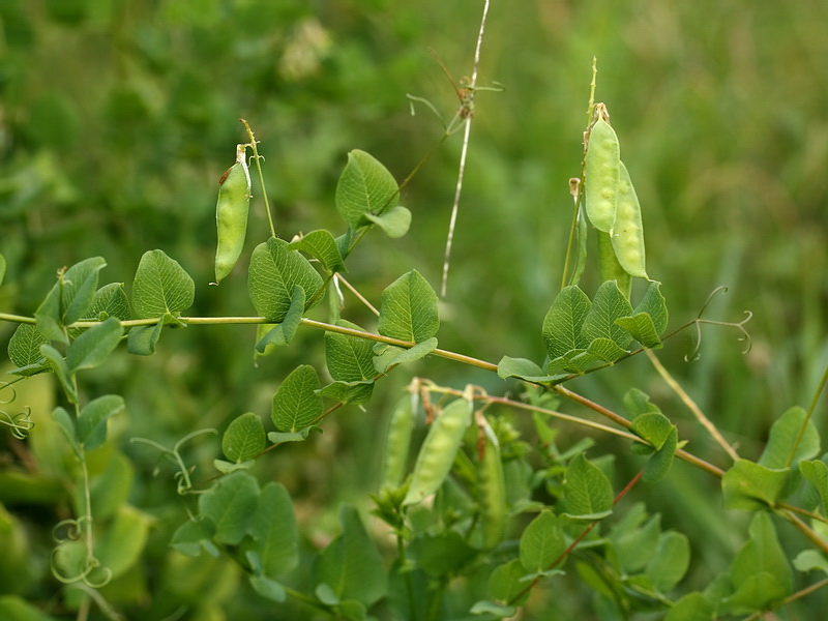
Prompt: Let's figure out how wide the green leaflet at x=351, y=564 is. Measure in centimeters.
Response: 1.5 cm

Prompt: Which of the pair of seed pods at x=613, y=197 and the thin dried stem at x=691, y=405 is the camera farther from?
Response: the thin dried stem

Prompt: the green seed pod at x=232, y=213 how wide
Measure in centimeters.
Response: 0.6 cm

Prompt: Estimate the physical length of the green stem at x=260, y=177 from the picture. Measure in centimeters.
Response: 2.3 cm

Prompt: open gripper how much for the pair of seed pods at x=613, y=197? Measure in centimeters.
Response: 1.0 cm

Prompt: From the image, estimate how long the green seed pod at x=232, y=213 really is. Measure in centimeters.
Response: 2.8 cm

